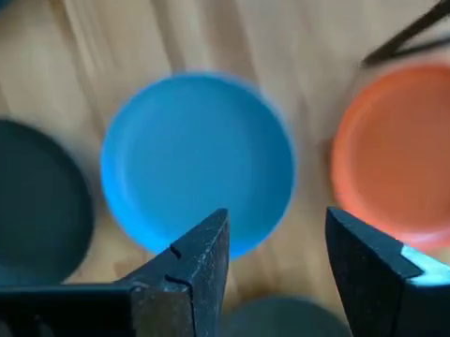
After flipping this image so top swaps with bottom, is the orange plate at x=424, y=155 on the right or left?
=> right
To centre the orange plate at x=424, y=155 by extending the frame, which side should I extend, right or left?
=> right
